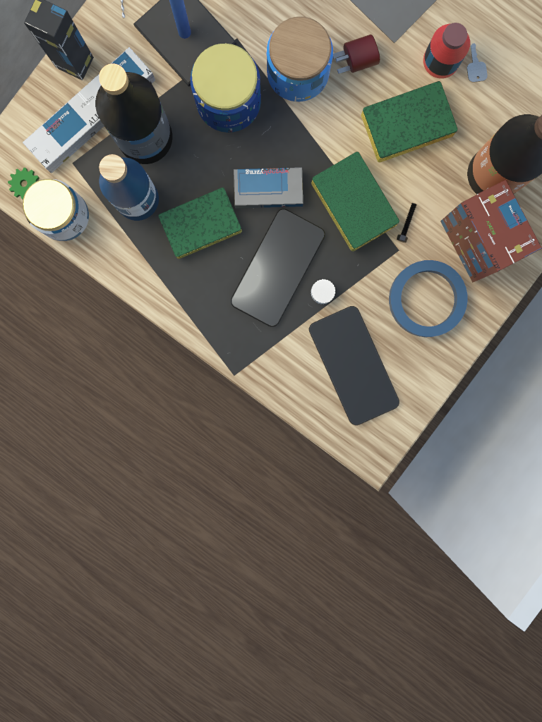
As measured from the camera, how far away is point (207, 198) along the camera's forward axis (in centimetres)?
144.8

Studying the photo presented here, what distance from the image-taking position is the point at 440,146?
4.854ft

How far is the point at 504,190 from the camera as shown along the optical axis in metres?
1.314

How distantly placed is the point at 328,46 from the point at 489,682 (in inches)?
50.94

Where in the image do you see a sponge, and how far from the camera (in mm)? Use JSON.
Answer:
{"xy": [200, 223], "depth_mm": 1447}

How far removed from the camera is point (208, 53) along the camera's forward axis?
135.0cm

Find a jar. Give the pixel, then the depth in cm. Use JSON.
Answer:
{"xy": [55, 209], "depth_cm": 137.4}

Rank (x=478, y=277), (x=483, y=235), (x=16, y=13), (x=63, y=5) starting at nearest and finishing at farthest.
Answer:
(x=483, y=235), (x=478, y=277), (x=16, y=13), (x=63, y=5)

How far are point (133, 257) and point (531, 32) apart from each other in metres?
0.629

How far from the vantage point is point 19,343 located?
208.5 centimetres

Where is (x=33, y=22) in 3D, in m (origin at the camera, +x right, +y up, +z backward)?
(-0.284, 0.405, -1.286)

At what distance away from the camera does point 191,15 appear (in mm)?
1465

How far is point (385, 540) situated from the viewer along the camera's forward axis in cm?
208.2

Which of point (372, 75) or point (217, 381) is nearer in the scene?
point (372, 75)

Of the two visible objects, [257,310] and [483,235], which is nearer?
[483,235]

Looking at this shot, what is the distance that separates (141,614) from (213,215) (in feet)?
3.119

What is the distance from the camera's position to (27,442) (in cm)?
208.4

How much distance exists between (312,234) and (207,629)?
3.088ft

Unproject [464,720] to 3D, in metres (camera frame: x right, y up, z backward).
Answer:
(0.373, -0.695, -2.079)
